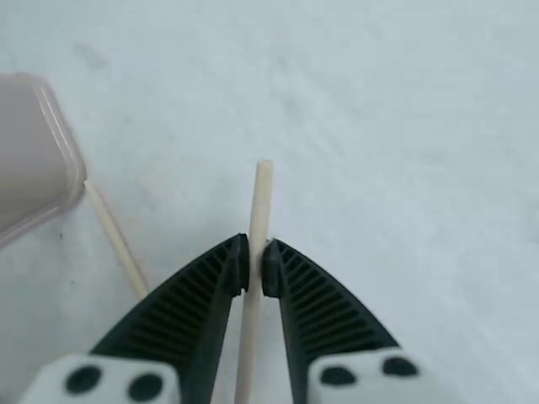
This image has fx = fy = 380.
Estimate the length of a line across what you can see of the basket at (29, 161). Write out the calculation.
True span ≈ 7.2 cm
Edges: (43, 80), (43, 222)
Span in pixels = 222 − 80 = 142 px
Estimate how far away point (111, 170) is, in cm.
18.1
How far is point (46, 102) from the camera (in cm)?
19.0
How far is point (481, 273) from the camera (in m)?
0.145
